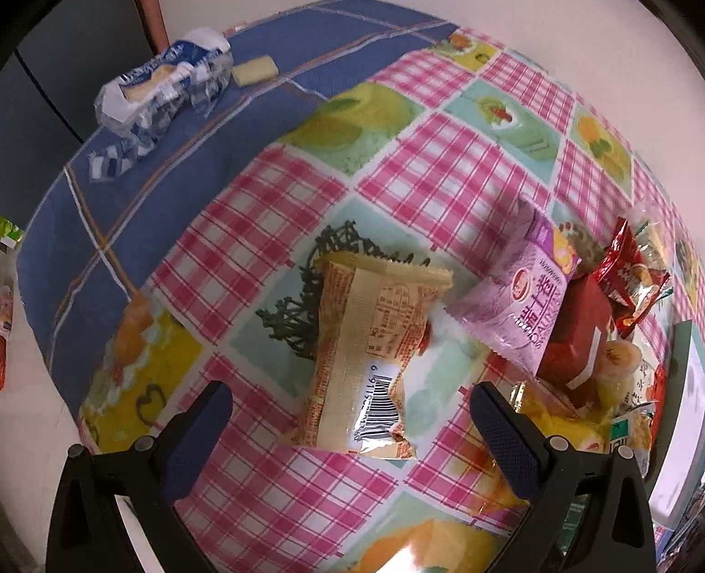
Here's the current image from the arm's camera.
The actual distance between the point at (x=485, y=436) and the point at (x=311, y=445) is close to 7cm.
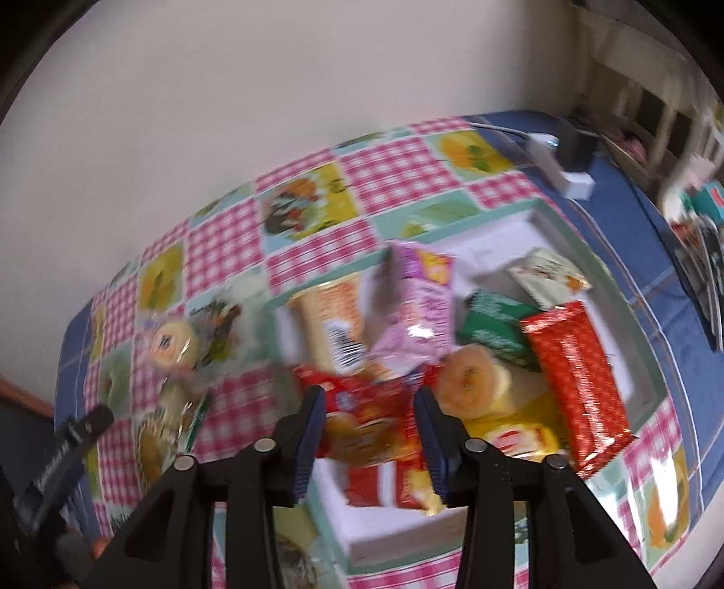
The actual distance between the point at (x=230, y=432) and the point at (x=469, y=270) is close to 26cm.
